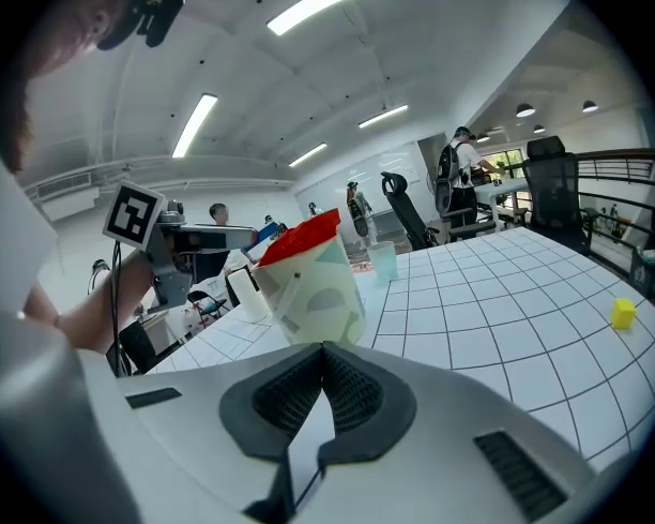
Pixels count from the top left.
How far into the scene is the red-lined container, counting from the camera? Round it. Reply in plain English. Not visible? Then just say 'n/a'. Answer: I'd estimate 0.2 m.
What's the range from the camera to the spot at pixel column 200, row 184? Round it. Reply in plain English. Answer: Around 2.8 m.
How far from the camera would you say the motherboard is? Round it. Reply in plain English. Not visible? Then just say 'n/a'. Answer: n/a
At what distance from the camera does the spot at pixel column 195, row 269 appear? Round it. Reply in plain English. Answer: Estimated at 0.2 m.
